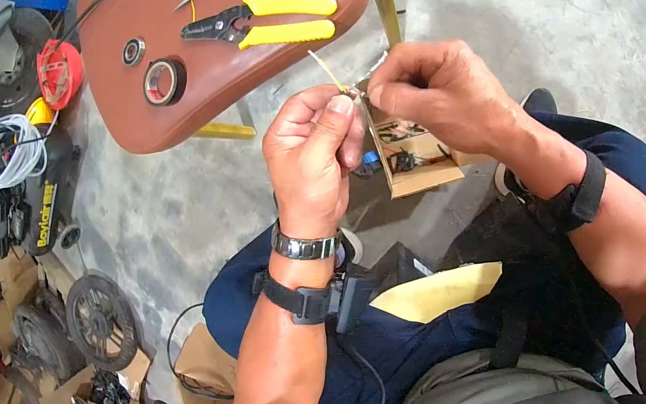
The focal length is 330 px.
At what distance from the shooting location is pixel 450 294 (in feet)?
1.641

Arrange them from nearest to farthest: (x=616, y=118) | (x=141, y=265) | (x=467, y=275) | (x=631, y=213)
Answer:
(x=631, y=213), (x=467, y=275), (x=616, y=118), (x=141, y=265)

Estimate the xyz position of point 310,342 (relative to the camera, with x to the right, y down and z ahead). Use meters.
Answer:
(-0.016, 0.134, 0.298)

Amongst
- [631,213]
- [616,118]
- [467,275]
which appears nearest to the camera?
[631,213]

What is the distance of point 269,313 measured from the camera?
0.962ft

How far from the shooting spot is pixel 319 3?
0.264 metres

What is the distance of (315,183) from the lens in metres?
0.253

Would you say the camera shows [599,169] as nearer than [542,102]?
Yes

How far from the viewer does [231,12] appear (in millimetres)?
286

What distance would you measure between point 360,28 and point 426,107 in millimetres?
580

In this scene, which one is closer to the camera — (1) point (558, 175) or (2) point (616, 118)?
(1) point (558, 175)

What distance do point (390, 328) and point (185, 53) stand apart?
1.425 feet

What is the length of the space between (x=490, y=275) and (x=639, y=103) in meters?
0.664

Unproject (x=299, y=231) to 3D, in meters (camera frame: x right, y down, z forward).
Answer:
(-0.020, 0.024, 0.274)

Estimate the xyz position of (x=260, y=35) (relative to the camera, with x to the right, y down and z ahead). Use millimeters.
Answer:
(-65, -157, 283)

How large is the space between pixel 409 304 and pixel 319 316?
0.278 meters

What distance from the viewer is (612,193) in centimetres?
19.1

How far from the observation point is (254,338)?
0.973 feet

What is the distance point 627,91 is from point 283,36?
0.858 m

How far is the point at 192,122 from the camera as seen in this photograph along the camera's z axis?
0.365 metres

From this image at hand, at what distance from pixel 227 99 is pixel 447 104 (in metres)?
0.247

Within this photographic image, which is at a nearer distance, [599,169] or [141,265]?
[599,169]

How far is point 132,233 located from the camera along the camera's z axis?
1001 millimetres
